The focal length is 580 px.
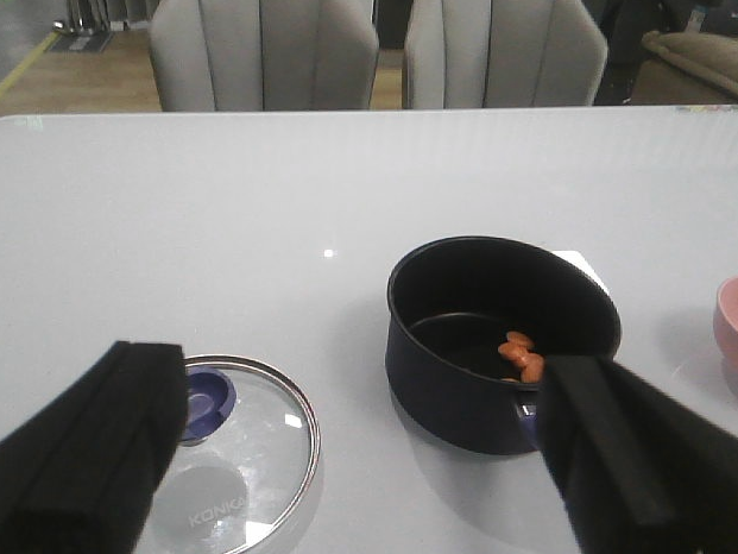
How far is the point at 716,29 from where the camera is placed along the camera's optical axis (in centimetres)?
175.5

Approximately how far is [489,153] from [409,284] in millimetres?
412

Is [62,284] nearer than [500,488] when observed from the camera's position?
No

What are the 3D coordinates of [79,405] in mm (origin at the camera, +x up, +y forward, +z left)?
(-18, 85, 42)

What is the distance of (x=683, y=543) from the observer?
7.3cm

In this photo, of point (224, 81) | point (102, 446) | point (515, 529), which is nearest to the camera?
point (102, 446)

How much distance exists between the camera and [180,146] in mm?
780

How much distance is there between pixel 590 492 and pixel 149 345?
0.243 ft

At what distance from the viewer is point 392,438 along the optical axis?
0.436 meters

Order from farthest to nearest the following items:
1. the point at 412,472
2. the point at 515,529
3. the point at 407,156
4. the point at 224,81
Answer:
the point at 224,81, the point at 407,156, the point at 412,472, the point at 515,529

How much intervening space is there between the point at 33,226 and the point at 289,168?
29.9cm

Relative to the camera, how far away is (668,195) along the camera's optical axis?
763 mm

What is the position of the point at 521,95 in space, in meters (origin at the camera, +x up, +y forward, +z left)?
(0.432, 1.378, -0.362)

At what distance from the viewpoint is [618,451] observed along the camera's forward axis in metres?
0.084

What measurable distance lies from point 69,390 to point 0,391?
0.436m

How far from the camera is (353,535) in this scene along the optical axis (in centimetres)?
38.0

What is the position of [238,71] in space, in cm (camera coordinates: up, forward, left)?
(45.6, 128.1, 29.1)

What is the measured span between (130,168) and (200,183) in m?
0.095

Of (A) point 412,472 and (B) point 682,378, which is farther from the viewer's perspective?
(B) point 682,378

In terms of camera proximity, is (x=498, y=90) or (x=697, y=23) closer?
(x=498, y=90)

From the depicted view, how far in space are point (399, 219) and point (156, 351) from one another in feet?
1.925

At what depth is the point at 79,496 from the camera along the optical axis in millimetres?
71

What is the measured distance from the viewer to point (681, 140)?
2.973 feet
